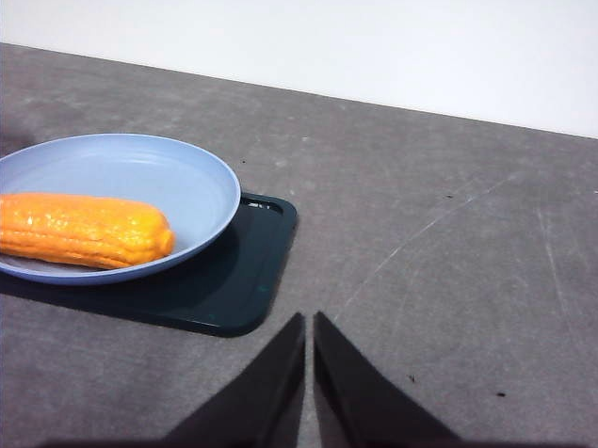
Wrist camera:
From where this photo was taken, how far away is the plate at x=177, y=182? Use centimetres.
39.3cm
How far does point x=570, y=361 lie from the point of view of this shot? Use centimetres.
27.8cm
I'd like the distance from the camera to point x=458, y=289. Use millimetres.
328mm
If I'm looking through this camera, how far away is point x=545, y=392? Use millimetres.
255mm
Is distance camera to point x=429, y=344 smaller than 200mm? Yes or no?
no
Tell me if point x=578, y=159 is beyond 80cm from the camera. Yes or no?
no
